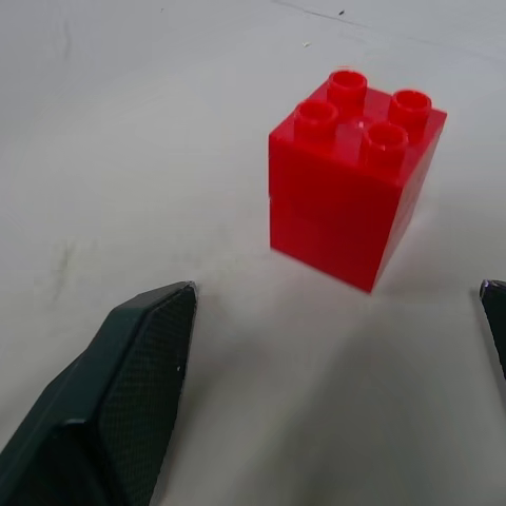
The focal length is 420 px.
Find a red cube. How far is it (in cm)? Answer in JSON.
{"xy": [351, 153], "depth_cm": 8.6}
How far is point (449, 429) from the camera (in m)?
0.084
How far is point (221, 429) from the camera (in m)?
0.083
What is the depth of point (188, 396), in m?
0.087
